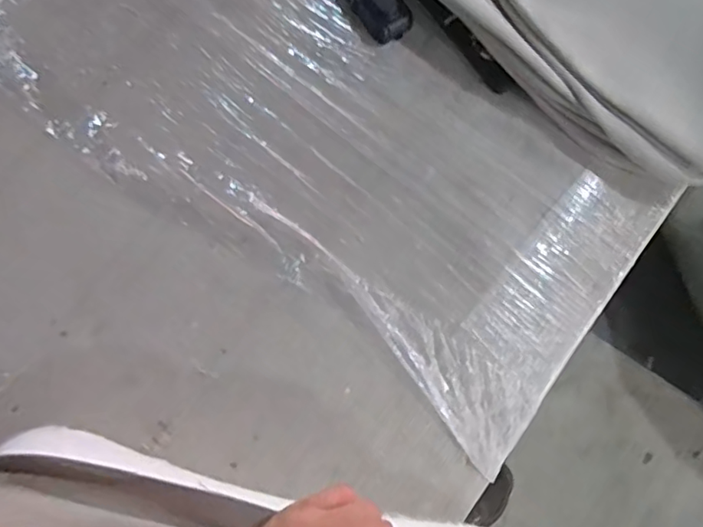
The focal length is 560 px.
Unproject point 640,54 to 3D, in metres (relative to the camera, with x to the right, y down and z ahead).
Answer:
(0.301, -0.218, 0.550)

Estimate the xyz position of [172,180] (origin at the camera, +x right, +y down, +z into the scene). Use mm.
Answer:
(-181, -87, 609)

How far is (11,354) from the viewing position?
1.920ft

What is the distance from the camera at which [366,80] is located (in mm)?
627

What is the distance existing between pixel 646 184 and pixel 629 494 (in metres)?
0.899

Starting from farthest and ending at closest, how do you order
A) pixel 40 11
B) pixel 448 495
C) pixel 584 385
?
pixel 584 385, pixel 40 11, pixel 448 495

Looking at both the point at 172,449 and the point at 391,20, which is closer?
the point at 172,449

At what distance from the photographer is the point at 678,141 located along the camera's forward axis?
0.538 metres

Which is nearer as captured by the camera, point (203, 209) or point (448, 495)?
point (448, 495)

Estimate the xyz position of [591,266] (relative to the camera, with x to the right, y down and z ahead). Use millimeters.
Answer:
(253, 3, 566)

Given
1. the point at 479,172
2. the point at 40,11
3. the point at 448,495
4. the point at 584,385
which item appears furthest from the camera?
the point at 584,385

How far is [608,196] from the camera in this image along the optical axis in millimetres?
575

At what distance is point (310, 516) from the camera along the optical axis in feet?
1.253

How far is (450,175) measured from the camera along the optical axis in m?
0.589

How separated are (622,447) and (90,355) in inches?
43.02

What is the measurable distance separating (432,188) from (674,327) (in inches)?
35.34

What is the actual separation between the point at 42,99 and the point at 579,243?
0.594m

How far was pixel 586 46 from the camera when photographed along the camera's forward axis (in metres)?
0.561

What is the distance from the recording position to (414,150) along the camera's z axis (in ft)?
1.968

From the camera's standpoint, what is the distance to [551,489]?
120.9cm

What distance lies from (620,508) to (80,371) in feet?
3.662

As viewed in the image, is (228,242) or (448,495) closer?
(448,495)

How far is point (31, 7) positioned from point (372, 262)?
1.628 feet
